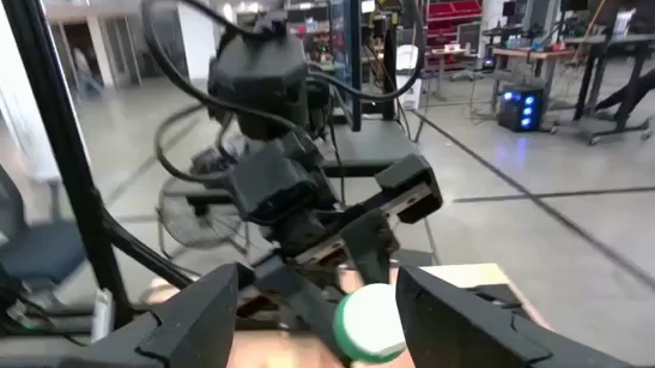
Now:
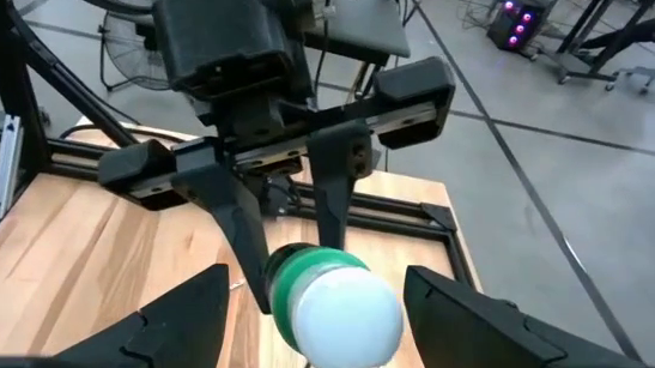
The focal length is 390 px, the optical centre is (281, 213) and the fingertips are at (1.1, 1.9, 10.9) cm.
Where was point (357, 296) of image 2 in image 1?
[370, 299]
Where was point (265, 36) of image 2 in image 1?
[293, 175]
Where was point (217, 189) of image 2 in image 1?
[287, 284]
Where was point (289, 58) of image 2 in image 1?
[313, 183]
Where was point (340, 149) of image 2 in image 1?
[367, 232]
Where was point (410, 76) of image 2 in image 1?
[398, 169]
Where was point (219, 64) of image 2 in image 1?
[270, 199]
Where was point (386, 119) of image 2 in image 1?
[395, 203]
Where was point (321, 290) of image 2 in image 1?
[352, 308]
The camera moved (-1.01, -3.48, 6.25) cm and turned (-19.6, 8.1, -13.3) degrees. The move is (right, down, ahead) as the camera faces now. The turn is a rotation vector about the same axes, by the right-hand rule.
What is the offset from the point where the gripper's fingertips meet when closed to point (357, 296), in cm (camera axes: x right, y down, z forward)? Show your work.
Match in image 1: (370, 299)
Lens distortion: small
Corrected for the turn = (370, 299) rotated by (19.6, -8.1, 13.3) degrees = (306, 176)
Shift in y = 176 - 296 = -120 px
Pixels from centre = 176 - 213 = -37 px
Depth = (focal length * move down - pixels from centre * move ahead) / shift = (390 * (-3.48) - (-37) * 6.25) / (-120) = (-1357.2 - (-231.25)) / (-120) = -1125.95 / (-120) = 9.4 cm
Right of the camera = (x - centre x) * depth / focal length = (357 - 281) * 9.4 / 390 = 1.8 cm
Down from the camera = (y - centre y) * depth / focal length = (296 - 213) * 9.4 / 390 = 2.0 cm
From the fingertips = (right, down, depth) - fingertips = (1.8, 2.0, 9.4) - (1.1, 1.9, 10.9) = (0.7, 0.1, -1.5) cm
Is that point where the fingertips would close? yes
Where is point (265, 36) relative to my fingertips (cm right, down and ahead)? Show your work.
Match in image 1: (293, 175)
Lens distortion: small
Corrected for the turn = (293, 175) rotated by (19.6, -8.1, 13.3) degrees = (262, 28)
Shift in y = 28 - 36 = -8 px, too small to triangulate
Estimated depth: about 14.3 cm
Right of the camera = (x - centre x) * depth / focal length = (265 - 281) * 14.3 / 390 = -0.6 cm
Down from the camera = (y - centre y) * depth / focal length = (36 - 213) * 14.3 / 390 = -6.5 cm
From the fingertips = (right, down, depth) - fingertips = (-0.6, -6.5, 14.3) - (1.1, 1.9, 10.9) = (-1.7, -8.4, 3.4) cm
Is that point where the fingertips would close? no
